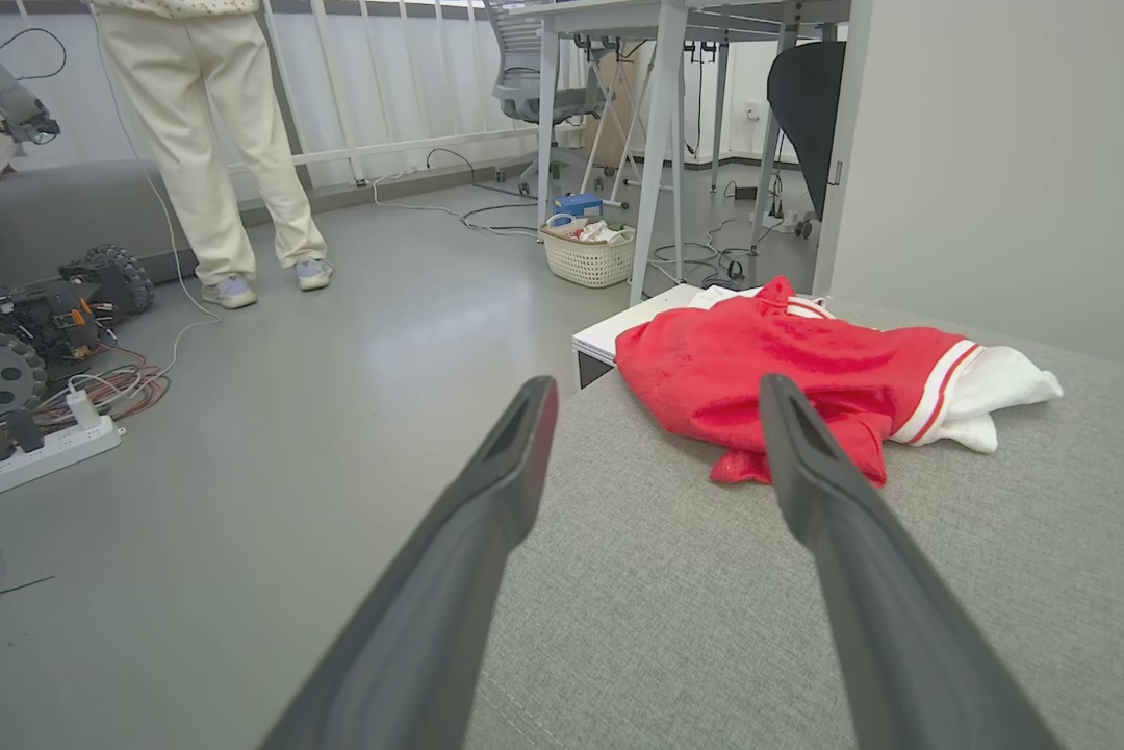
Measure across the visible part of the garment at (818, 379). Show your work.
True size ~ 29.1 cm
Endpoints: (624, 377), (1057, 383)
Apparent size = sqrt((1057 - 624)**2 + (383 - 377)**2) = 433 px
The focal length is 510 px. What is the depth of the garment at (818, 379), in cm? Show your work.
Distance from the camera = focal length * true size / apparent size = 510 * 29.1 / 433 = 34.3 cm
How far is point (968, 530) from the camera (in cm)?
26.5
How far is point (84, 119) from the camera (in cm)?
167.1
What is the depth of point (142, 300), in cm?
143.3
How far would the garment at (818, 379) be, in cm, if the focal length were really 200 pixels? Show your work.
Distance from the camera = focal length * true size / apparent size = 200 * 29.1 / 433 = 13.4 cm
